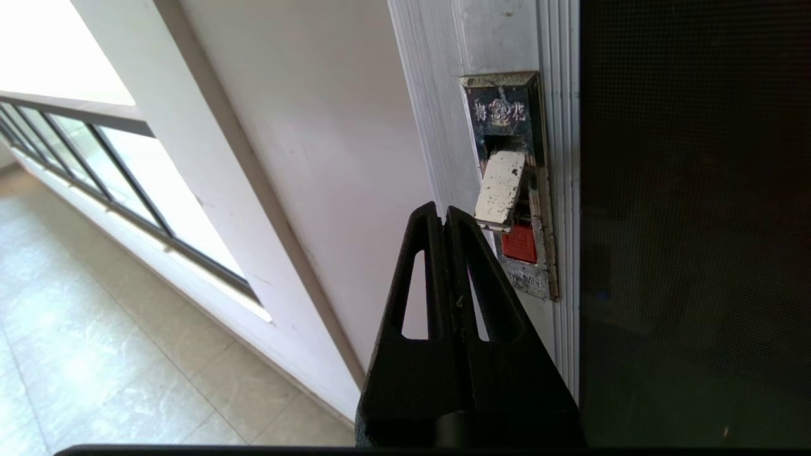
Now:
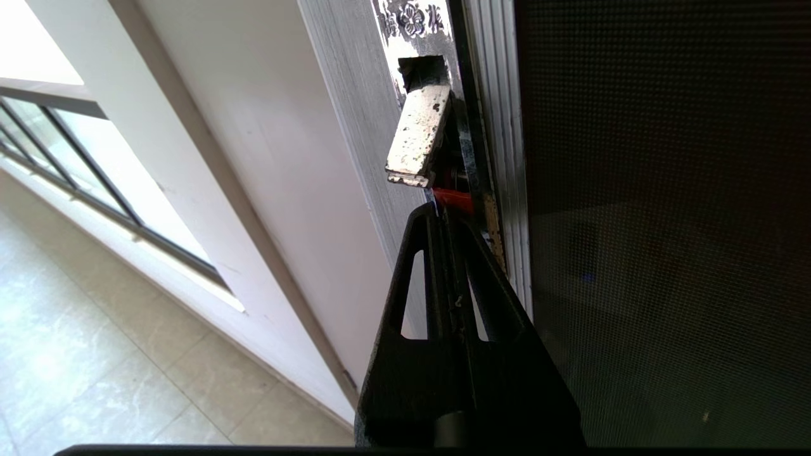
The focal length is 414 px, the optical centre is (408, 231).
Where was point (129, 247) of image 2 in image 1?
[159, 257]
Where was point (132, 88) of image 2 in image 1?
[185, 112]
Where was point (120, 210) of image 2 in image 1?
[153, 222]
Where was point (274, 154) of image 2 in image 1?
[316, 174]
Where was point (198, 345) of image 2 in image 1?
[222, 354]
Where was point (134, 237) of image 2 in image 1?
[165, 248]
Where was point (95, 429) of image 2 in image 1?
[124, 433]
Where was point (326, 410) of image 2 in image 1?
[347, 422]
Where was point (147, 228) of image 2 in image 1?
[179, 239]
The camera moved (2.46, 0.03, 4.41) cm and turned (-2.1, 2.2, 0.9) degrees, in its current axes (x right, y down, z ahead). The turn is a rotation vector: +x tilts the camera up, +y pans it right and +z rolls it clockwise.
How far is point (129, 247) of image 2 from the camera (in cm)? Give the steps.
Same point in image 1: (159, 257)
Lens distortion: small
Corrected for the turn = (159, 257) rotated by (2.1, -2.2, -0.9) degrees = (138, 246)
Disparity in x = 138 - 129 = 9 px, too small to triangulate
Estimated depth: about 223.5 cm
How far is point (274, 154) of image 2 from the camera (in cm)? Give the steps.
Same point in image 1: (316, 174)
Lens distortion: small
Corrected for the turn = (316, 174) rotated by (2.1, -2.2, -0.9) degrees = (298, 159)
Disparity in x = 298 - 274 = 24 px
Pixels from centre = 298 - 408 = -110 px
Depth = (focal length * move right - pixels from centre * move ahead) / disparity = (414 * 2.46 - (-110) * 4.41) / 24 = (1018.44 - (-485.1)) / 24 = 1503.54 / 24 = 62.6 cm
